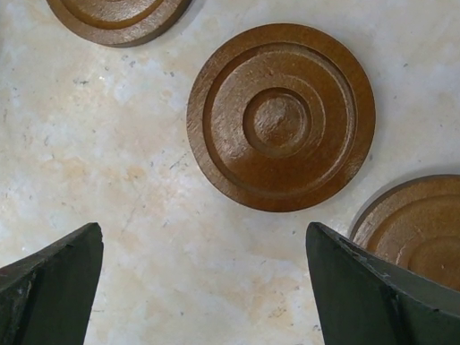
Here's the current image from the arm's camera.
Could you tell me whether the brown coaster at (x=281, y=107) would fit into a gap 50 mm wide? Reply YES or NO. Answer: NO.
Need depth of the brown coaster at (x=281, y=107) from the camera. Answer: About 230 mm.
